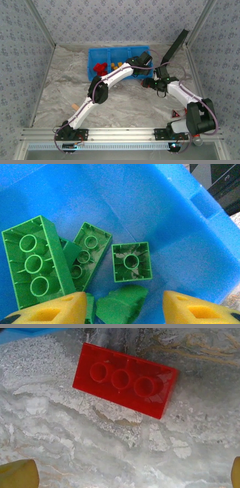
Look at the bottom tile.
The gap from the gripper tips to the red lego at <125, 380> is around 6.1 cm.
